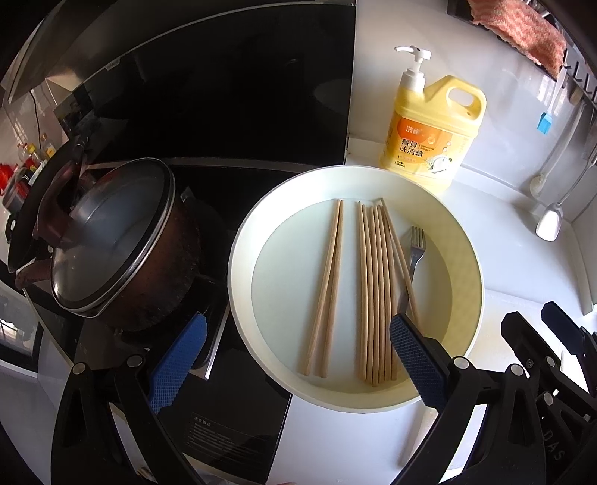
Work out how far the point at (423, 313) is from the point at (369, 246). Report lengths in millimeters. 109 mm.
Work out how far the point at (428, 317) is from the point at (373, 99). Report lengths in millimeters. 355 mm.
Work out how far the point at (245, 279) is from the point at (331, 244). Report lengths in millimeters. 113 mm.
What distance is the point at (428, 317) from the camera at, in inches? 9.4 in.
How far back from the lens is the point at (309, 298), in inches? 10.2 in.
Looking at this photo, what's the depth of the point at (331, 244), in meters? 0.286 m.
